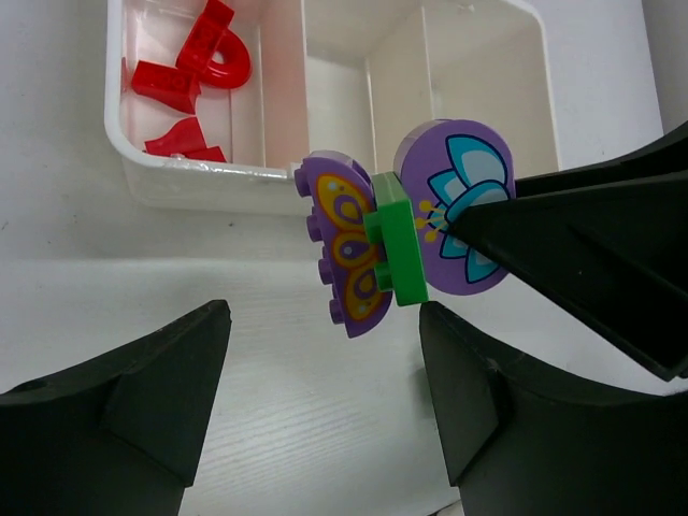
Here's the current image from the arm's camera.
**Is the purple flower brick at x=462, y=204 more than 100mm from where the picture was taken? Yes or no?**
Yes.

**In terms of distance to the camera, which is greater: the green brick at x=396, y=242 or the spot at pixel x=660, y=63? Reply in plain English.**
The spot at pixel x=660, y=63, it's more distant.

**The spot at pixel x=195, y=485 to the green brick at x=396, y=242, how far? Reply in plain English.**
I get 195mm.

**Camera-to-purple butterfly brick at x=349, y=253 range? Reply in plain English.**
Depth: 128mm.

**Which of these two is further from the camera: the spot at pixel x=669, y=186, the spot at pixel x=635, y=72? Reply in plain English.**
The spot at pixel x=635, y=72 is the more distant one.

